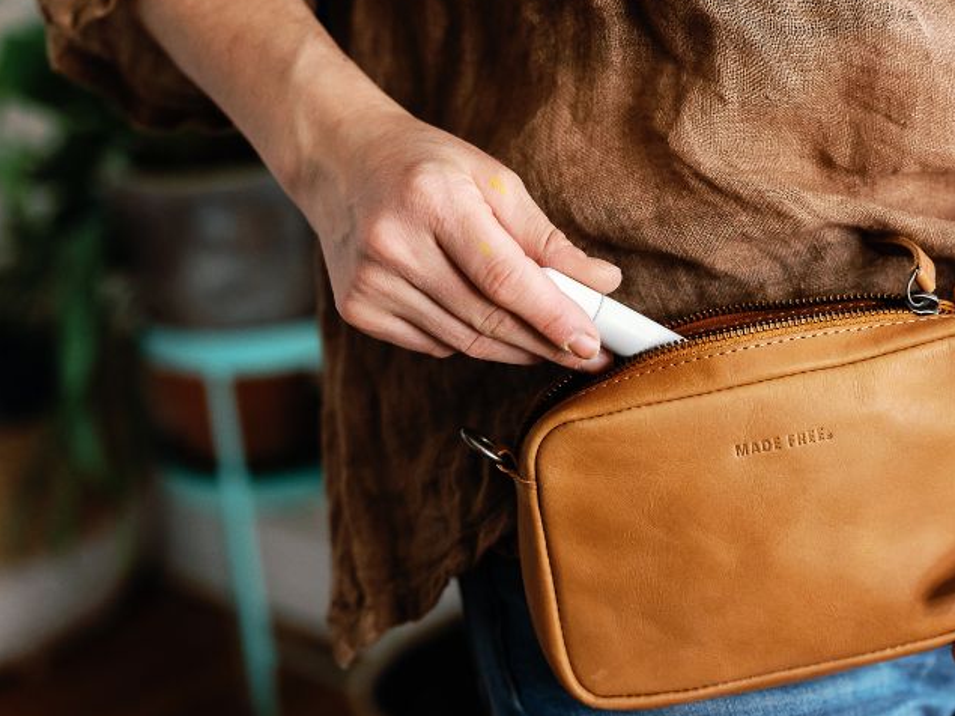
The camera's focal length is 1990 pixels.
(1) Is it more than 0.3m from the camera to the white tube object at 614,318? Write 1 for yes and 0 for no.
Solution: 1
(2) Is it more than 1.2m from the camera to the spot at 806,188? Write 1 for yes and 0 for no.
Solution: 0
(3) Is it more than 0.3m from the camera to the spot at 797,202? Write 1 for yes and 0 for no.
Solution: 1
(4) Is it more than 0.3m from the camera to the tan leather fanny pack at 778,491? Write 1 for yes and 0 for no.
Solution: 1
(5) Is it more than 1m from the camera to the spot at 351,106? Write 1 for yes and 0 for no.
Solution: 0
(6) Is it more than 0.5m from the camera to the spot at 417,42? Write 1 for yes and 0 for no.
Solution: 1
